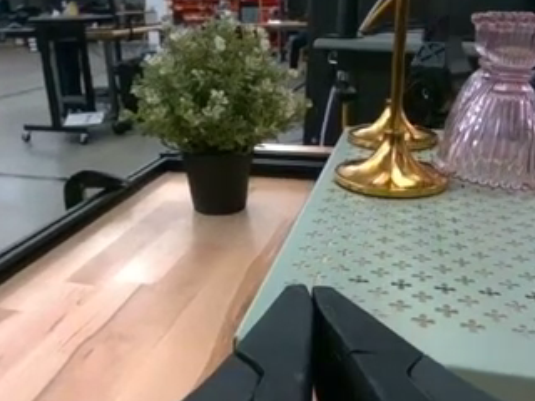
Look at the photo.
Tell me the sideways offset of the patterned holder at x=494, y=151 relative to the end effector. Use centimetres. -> About 11.8 cm right.
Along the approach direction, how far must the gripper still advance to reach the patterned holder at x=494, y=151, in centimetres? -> Looks like 19.8 cm.
